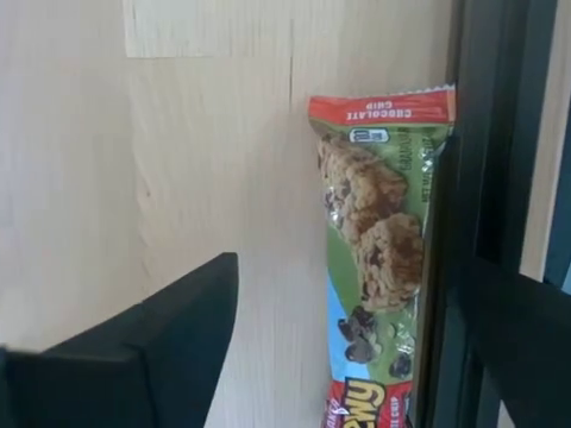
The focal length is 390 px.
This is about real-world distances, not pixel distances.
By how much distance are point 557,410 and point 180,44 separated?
0.132m

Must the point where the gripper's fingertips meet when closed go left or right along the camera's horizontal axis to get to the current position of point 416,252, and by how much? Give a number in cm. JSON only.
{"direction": "right", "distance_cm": 1.9}

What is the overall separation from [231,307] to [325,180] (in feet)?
0.146

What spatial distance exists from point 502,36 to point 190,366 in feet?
0.355

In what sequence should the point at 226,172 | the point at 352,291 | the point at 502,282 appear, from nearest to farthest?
the point at 502,282 → the point at 352,291 → the point at 226,172

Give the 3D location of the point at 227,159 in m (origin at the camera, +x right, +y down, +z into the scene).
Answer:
(-0.019, -0.018, 0.128)

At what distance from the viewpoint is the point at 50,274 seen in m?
0.144

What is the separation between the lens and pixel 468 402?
0.113 meters

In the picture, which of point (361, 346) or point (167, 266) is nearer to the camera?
point (361, 346)

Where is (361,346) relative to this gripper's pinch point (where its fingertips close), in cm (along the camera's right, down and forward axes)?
(0.5, 2.0, 0.2)

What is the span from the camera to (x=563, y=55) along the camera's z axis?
0.314ft

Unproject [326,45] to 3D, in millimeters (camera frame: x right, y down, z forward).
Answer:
(13, -51, 117)

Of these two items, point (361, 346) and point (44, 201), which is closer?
point (361, 346)

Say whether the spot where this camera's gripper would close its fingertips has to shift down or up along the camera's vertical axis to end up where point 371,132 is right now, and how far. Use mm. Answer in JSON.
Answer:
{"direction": "up", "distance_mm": 41}

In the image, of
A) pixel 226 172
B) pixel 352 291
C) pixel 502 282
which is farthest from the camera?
pixel 226 172

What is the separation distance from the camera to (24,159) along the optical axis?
136 mm

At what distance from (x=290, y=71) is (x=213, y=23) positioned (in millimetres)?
28

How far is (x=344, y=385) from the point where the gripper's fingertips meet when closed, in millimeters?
33

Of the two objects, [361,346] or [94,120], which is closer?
[361,346]

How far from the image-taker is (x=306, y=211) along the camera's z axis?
0.420 feet

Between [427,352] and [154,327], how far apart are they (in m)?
0.082

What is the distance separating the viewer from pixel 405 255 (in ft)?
0.346

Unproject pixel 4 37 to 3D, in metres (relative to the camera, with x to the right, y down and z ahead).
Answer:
(-0.090, -0.057, 0.128)

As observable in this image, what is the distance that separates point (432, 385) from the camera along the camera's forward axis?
0.114 metres

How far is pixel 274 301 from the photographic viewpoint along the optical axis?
13.6cm

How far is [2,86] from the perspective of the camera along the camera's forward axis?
13.2cm

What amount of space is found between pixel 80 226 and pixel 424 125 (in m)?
0.119
